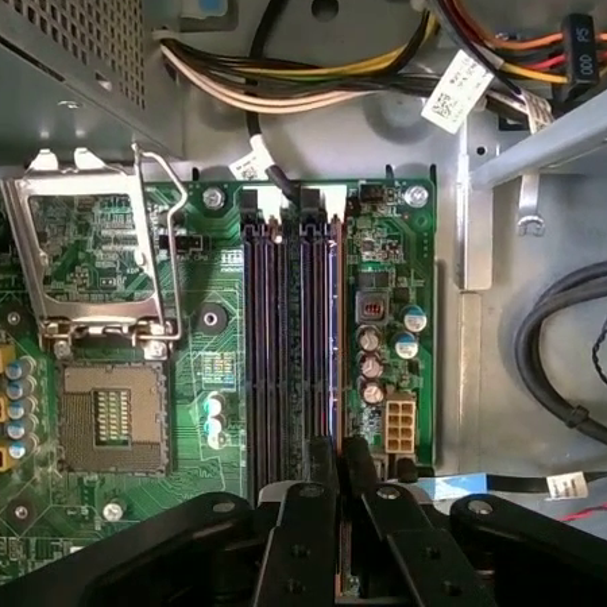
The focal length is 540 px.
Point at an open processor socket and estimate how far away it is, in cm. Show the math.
Location: (113, 412)
Edge pixels: (113, 364), (113, 471)
Size in the image = 471 - 364 = 107 px
Real size ~ 4.0 cm
Depth = focal length * real size / size in the image = 540 * 4.0 / 107 = 20.2 cm
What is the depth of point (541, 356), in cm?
20.5
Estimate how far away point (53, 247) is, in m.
0.196
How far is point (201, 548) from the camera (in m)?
0.094
